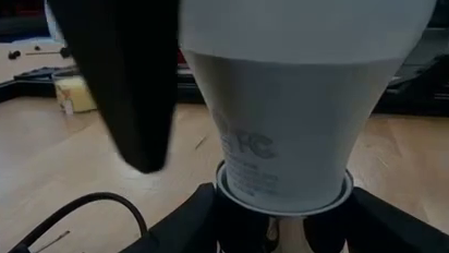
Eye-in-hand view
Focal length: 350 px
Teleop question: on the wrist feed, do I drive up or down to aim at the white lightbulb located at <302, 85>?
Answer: up
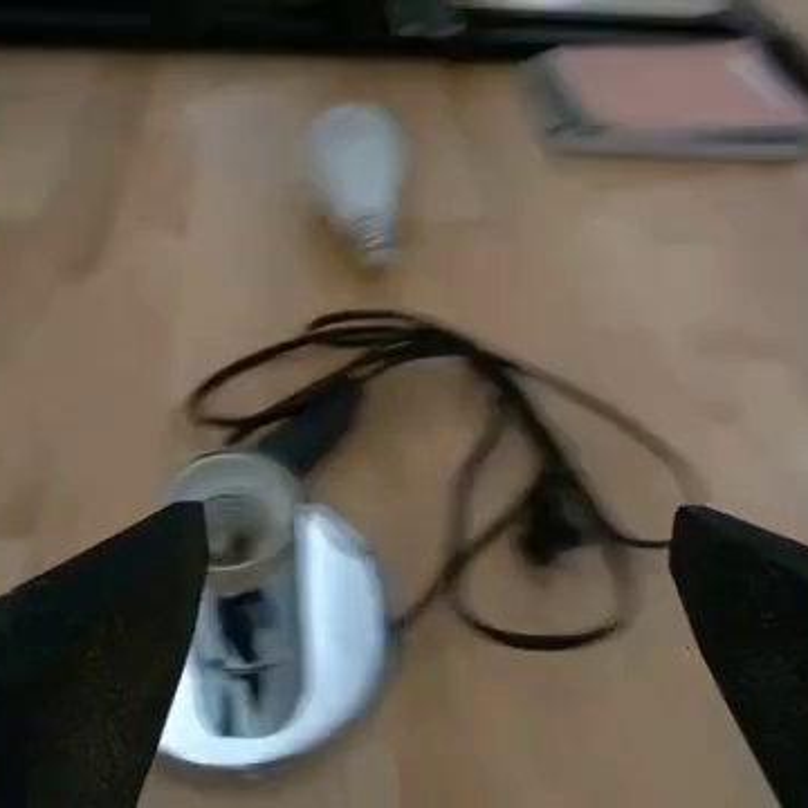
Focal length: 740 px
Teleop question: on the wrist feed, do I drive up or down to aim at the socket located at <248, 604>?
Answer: down
